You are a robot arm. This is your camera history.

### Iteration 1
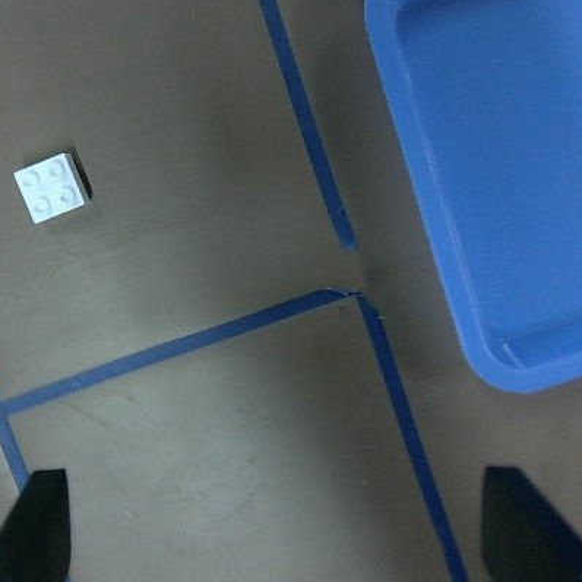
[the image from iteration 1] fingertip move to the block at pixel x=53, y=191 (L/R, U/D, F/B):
4.6in left, 2.2in up, 9.7in forward.

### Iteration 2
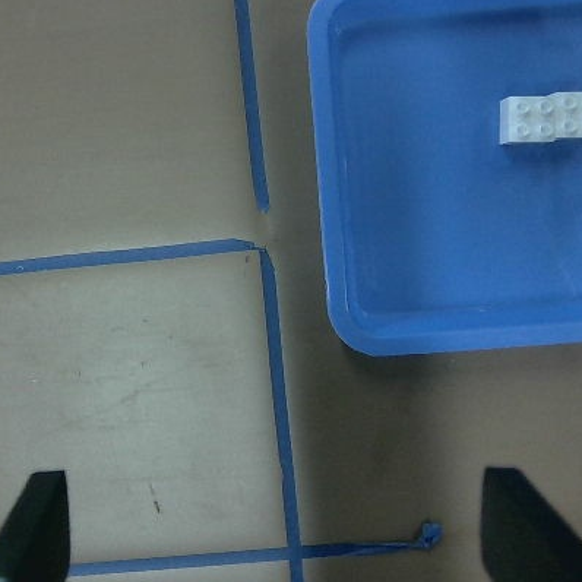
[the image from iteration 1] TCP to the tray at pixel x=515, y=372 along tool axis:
8.9in.
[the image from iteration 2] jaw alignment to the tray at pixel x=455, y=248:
6.1in right, 0.3in up.
